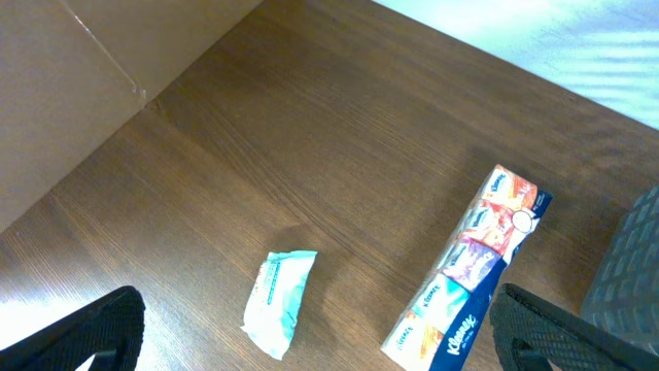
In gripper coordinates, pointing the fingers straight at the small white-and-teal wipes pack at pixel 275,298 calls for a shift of 6.4 cm left and 21.5 cm down.
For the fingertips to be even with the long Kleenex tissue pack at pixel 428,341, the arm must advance 17.0 cm.
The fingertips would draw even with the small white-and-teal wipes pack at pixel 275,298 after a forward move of 22.1 cm.
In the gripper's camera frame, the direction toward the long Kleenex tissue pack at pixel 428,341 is down.
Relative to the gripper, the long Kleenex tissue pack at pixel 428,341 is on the right.
